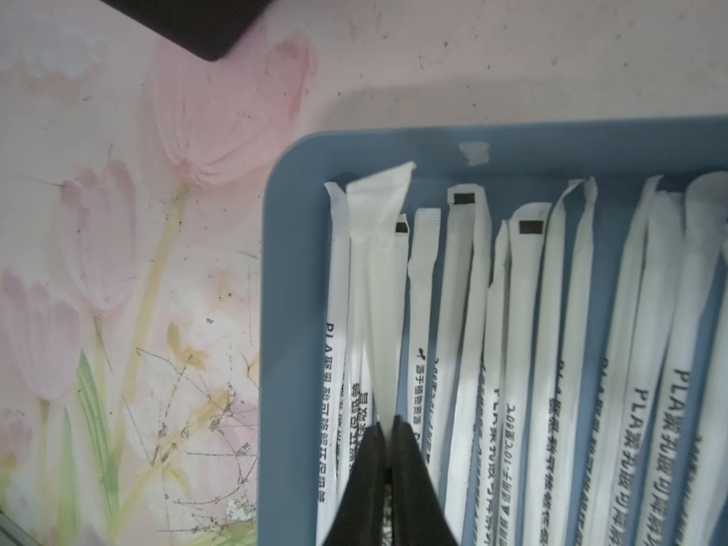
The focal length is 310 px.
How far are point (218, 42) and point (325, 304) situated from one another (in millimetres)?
148

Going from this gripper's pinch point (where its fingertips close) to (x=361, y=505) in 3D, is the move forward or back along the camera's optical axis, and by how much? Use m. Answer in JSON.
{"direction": "back", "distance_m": 0.029}

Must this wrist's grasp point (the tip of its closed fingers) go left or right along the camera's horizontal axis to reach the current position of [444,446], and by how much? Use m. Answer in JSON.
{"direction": "right", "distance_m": 0.031}

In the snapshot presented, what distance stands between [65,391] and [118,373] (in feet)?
0.21

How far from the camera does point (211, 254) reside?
0.630ft

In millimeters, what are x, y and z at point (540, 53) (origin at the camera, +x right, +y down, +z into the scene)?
(73, -85, 121)

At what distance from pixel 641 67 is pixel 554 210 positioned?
5.9cm

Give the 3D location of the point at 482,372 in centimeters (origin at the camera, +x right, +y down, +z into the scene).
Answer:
(5.1, 4.0, 12.9)

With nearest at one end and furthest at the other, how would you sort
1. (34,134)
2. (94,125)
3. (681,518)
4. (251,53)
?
(681,518) → (251,53) → (94,125) → (34,134)

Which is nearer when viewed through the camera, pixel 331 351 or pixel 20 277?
pixel 331 351

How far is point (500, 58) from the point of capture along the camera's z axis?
127 mm

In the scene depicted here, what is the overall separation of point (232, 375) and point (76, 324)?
14.6cm

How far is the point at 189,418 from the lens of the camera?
20.8 centimetres

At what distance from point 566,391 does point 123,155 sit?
0.29 metres

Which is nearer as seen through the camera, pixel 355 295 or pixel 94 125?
pixel 355 295

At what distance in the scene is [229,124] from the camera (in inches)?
7.13

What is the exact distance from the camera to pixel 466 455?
13.5 cm

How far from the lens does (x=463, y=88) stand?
133 millimetres

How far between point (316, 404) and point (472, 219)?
0.11 meters

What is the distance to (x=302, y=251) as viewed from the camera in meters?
0.14

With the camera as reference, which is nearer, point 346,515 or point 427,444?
point 346,515

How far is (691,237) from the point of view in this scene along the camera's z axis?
3.95 inches

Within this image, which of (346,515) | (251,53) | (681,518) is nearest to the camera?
(346,515)

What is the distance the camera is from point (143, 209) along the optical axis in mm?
211

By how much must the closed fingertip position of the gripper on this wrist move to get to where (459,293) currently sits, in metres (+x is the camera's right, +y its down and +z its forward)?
(0.035, -0.041, 0.035)

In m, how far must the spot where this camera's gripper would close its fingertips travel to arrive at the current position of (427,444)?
0.06

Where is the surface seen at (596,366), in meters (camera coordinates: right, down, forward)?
(0.094, 0.035, 0.118)
